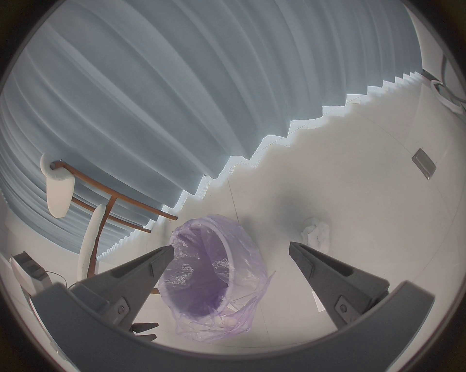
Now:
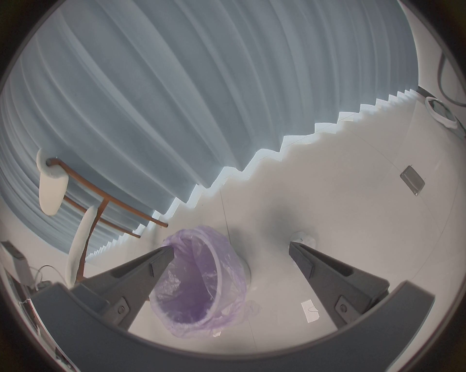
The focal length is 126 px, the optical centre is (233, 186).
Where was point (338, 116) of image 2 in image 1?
[345, 99]
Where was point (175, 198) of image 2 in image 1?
[183, 191]
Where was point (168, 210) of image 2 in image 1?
[176, 203]
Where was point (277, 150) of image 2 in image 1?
[285, 135]
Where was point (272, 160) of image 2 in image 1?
[280, 146]
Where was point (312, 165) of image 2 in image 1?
[322, 149]
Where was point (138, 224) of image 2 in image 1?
[148, 219]
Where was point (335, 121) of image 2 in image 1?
[343, 104]
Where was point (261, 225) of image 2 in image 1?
[271, 212]
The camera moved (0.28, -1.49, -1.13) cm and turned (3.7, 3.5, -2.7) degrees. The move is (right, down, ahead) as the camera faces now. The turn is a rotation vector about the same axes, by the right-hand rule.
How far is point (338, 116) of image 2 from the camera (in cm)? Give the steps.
In image 1: (345, 99)
Lens distortion: too large to triangulate
Estimated depth ≈ 47.9 cm
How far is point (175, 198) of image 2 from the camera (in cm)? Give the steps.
In image 1: (183, 191)
Lens distortion: small
Corrected for the turn = (183, 191) rotated by (-3.7, -3.5, 2.7) degrees = (173, 197)
Disparity in x = 173 - 175 = -2 px, too small to triangulate
Estimated depth ≈ 80.1 cm
